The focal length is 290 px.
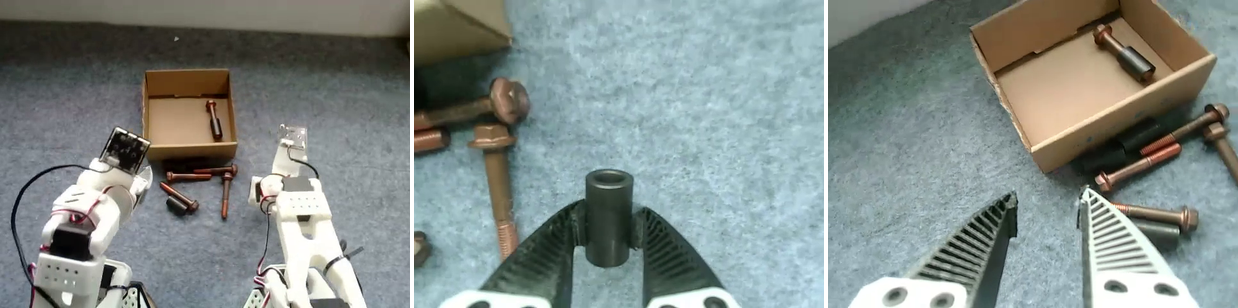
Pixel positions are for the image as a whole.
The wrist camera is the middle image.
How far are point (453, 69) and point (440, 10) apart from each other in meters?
0.058

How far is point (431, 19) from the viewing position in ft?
0.294

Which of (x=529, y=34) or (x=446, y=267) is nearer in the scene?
(x=529, y=34)

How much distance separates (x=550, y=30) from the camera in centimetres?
13.1

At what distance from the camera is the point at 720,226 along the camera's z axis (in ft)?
0.468

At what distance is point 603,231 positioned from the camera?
4.40 inches

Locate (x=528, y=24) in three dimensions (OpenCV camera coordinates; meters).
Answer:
(-0.045, -0.059, 0.132)

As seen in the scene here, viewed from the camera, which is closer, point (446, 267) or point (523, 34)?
point (523, 34)

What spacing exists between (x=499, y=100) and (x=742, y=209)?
12.2cm

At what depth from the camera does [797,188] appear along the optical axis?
13.7cm

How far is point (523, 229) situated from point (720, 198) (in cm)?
10.0

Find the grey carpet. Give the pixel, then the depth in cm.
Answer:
(721, 128), 13.4 cm

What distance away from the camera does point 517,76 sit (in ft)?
0.446

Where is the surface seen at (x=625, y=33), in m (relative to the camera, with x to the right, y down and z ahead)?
(0.000, -0.054, 0.130)

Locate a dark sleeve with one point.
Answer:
(609, 193)

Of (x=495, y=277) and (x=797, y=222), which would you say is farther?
(x=797, y=222)

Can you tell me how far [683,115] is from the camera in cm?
13.4

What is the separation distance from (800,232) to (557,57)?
0.142 m

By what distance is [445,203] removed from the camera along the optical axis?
149 millimetres
